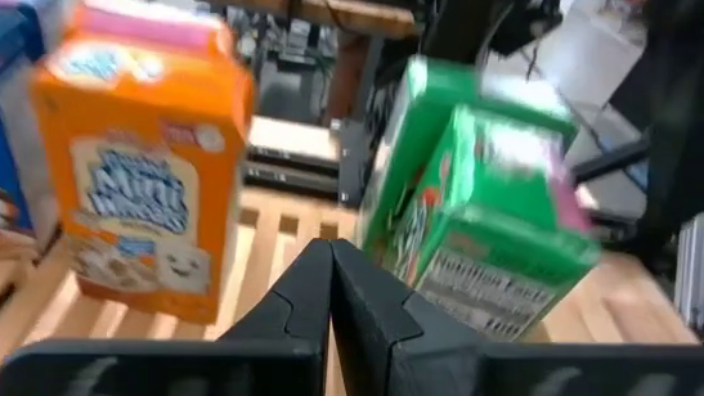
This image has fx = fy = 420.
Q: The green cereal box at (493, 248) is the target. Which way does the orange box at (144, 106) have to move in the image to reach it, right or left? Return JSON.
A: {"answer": "right"}
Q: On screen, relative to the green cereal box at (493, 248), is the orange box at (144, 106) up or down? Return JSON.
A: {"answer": "up"}
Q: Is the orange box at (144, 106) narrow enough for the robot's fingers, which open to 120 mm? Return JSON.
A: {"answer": true}
